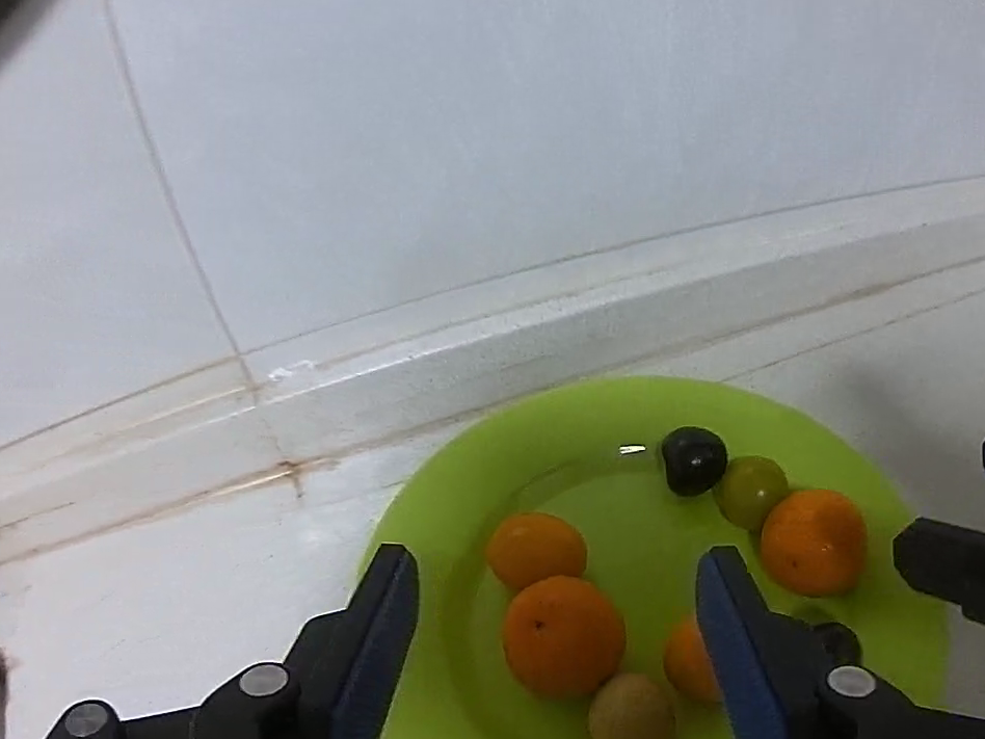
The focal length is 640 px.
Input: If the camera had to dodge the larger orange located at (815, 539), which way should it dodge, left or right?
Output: left
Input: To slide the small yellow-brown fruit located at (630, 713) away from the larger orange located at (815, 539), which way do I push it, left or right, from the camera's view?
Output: left
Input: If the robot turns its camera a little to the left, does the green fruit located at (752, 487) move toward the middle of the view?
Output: no
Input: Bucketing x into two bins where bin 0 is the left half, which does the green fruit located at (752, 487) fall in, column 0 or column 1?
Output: column 1
